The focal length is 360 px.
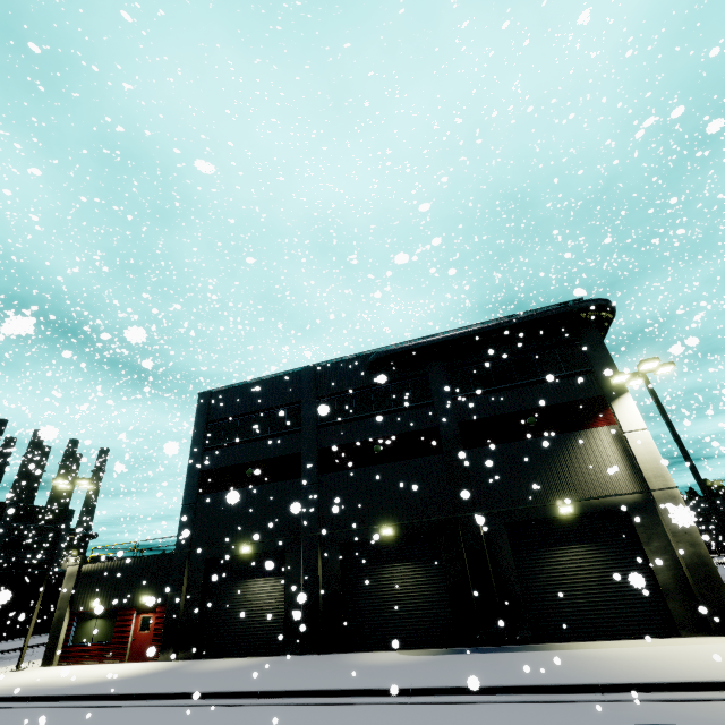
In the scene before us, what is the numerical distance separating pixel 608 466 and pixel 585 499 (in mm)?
1929

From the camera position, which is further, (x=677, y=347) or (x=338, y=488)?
(x=338, y=488)

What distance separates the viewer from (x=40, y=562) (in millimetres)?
49719

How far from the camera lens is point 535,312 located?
63.3 feet

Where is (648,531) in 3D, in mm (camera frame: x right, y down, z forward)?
(11589, 6862, 14688)

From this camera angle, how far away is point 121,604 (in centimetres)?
2045

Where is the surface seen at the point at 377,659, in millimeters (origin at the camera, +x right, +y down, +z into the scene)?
(598, 11625, 14172)

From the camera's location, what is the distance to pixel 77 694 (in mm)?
13445

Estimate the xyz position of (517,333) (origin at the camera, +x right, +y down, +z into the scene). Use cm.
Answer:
(826, -154, 1938)

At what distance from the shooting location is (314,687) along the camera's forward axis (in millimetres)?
11367

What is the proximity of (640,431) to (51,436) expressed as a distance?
20110 millimetres

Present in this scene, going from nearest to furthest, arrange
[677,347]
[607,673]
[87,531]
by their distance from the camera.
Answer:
[677,347], [607,673], [87,531]

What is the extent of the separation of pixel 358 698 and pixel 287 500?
10.6 metres

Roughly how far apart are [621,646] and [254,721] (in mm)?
12303

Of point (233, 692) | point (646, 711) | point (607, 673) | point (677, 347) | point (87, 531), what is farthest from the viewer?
point (87, 531)

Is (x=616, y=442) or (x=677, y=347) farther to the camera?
(x=616, y=442)

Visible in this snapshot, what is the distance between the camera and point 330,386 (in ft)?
74.3

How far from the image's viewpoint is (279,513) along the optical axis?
1995 centimetres

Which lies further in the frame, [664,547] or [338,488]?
[338,488]

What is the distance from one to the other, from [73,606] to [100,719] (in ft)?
45.0

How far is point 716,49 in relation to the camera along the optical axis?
18.4ft

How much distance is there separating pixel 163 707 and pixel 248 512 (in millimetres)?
9065

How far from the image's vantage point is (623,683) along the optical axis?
9234mm
